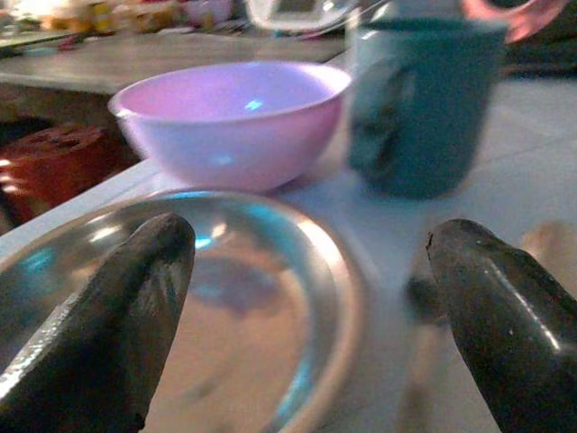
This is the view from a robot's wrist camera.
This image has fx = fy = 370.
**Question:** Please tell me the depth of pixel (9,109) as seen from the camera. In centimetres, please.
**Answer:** Somewhere near 78.1 cm.

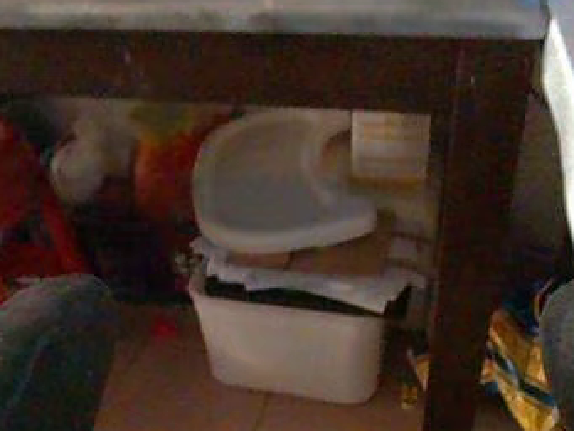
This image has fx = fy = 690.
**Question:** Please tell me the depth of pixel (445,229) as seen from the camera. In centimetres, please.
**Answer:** Somewhere near 65.4 cm.

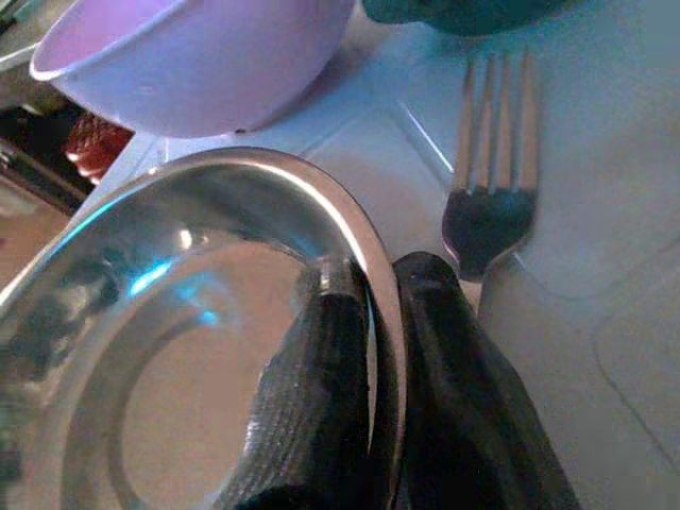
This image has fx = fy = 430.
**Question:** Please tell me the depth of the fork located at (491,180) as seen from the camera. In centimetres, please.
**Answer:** Somewhere near 11.5 cm.

